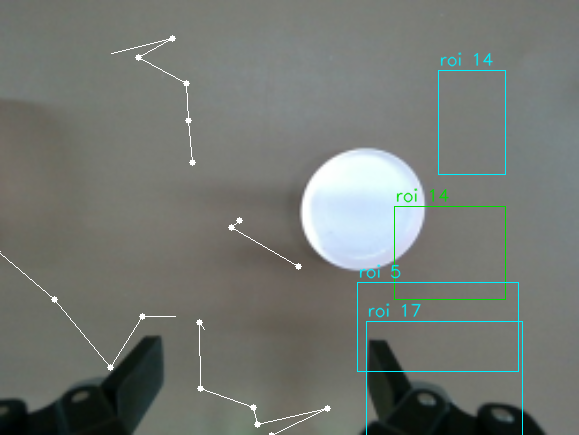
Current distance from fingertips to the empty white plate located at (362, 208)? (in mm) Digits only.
397
